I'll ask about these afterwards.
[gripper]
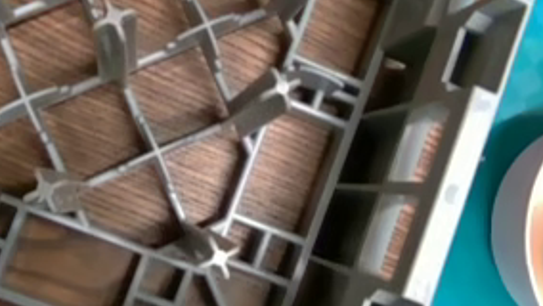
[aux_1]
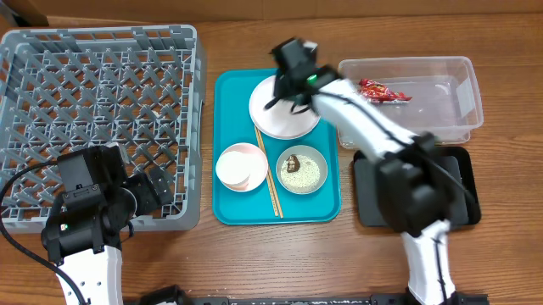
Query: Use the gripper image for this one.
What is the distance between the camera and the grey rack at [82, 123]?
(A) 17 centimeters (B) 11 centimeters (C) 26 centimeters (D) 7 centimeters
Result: (C) 26 centimeters
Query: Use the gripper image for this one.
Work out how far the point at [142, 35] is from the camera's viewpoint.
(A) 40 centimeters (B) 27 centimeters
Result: (B) 27 centimeters
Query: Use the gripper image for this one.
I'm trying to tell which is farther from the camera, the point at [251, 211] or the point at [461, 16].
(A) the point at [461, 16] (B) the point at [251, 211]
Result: (B) the point at [251, 211]
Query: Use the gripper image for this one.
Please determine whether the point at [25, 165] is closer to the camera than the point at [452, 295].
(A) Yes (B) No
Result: (A) Yes
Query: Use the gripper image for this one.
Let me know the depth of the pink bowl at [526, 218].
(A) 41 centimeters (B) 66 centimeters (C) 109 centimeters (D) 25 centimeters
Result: (D) 25 centimeters
